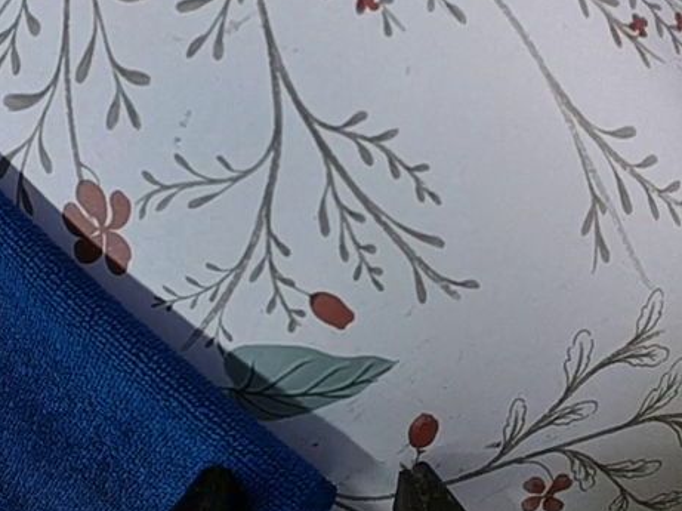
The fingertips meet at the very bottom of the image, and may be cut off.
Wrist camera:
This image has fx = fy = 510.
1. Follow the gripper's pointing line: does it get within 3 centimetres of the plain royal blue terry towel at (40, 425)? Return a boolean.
false
